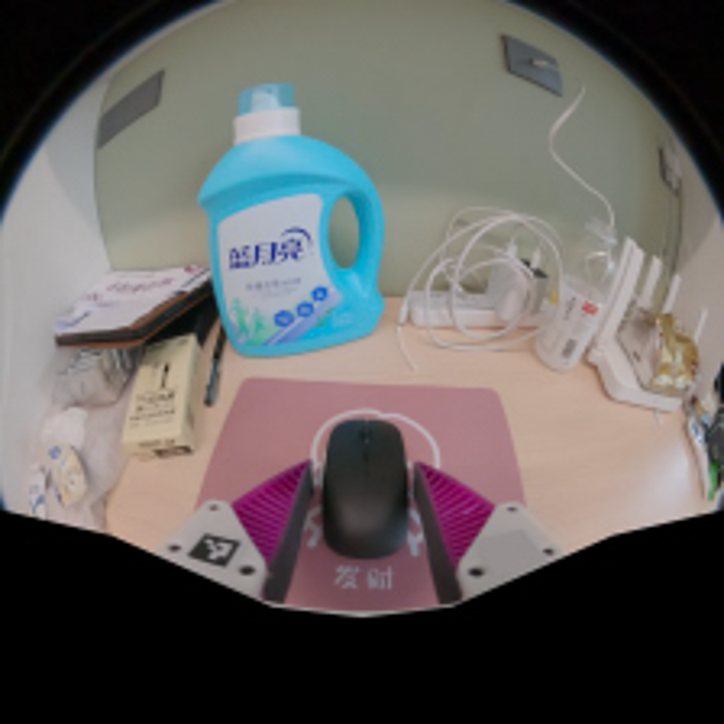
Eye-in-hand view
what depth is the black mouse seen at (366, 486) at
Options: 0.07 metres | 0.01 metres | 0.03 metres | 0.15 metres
0.15 metres

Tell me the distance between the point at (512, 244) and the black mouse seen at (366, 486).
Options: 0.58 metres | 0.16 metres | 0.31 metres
0.31 metres

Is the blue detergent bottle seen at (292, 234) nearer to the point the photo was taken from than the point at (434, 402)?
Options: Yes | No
Yes

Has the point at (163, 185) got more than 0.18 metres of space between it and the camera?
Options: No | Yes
Yes

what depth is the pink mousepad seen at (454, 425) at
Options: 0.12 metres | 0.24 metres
0.24 metres

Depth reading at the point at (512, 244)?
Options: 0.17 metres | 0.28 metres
0.28 metres

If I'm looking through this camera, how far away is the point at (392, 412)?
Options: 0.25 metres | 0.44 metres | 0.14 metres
0.25 metres

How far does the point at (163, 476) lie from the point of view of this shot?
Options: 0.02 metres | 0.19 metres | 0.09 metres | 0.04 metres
0.19 metres

